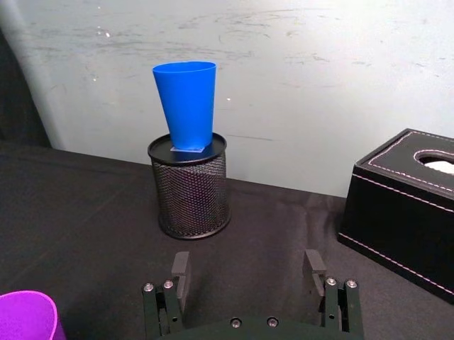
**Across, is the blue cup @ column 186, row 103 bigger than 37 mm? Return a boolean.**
true

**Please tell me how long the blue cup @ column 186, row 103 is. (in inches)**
3.8 in

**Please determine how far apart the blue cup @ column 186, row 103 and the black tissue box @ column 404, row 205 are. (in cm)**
21.2 cm

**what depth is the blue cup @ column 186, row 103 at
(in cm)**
26.5 cm

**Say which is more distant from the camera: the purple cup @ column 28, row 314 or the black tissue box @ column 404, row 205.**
the black tissue box

